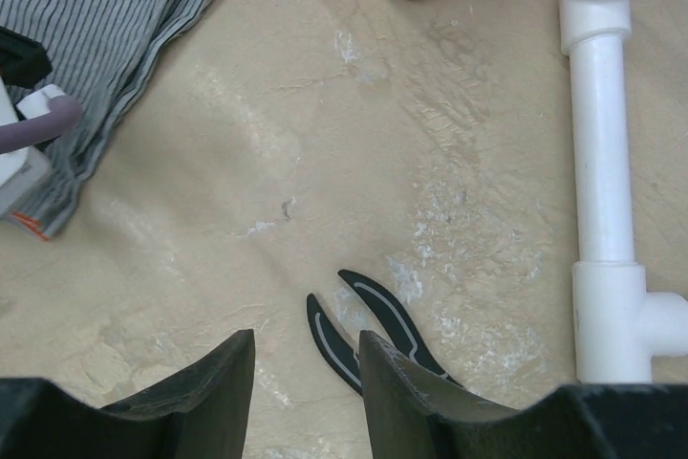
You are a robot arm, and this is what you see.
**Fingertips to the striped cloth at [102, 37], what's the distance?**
about 11 inches

